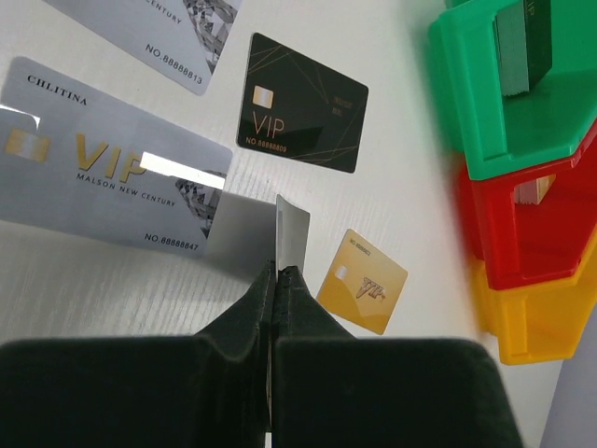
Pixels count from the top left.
The black VIP card seen at (303, 109) appears at a camera distance of 195 millimeters.
The width of the black VIP card seen at (303, 109) is 53 millimeters.
